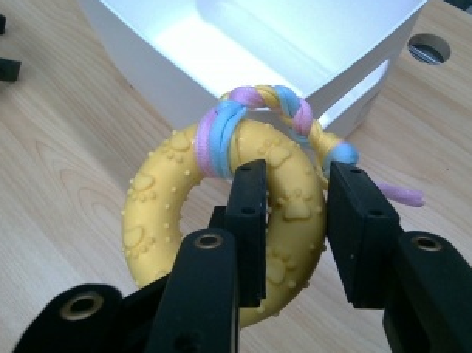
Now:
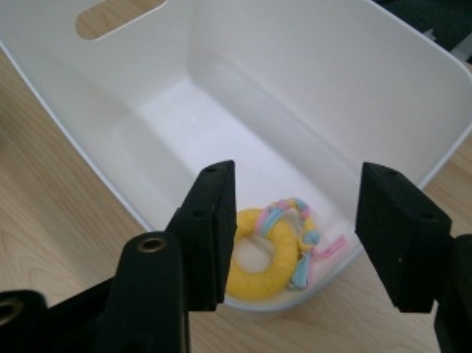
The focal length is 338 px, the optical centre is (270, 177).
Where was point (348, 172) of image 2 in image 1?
hidden
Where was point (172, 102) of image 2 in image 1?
[180, 37]
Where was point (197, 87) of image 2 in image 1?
[202, 25]
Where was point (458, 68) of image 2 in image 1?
out of view
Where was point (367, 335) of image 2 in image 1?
hidden
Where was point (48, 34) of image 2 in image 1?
out of view
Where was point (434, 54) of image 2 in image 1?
out of view
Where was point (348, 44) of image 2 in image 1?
out of view
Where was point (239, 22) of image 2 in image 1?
out of view
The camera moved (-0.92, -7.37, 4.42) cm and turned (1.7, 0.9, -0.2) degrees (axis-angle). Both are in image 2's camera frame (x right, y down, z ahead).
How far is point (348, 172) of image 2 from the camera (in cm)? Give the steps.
Match in image 1: hidden, so can't triangulate
Depth by eye: about 31.3 cm
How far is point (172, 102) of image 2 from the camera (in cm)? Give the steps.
Match in image 1: (180, 37)
Lens distortion: small
Without the rotation = (180, 37) rotated by (-1.7, -0.9, 0.2) degrees = (176, 48)
Shift in y = 48 - 102 = -54 px
Pixels from centre = 48 - 177 = -129 px
Depth = (focal length * move down - pixels from centre * move ahead) / shift = (338 * (-7.37) - (-129) * 4.42) / (-54) = (-2491.06 - (-570.18)) / (-54) = -1920.88 / (-54) = 35.6 cm
